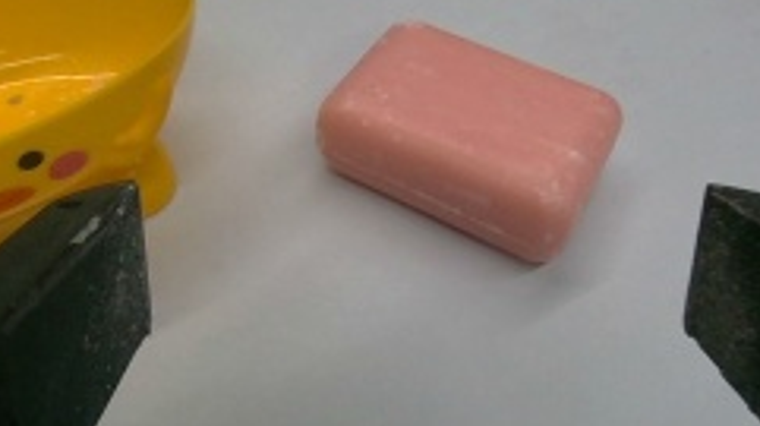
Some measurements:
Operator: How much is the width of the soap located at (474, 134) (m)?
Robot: 0.073 m.
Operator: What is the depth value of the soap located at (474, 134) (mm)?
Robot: 183 mm.
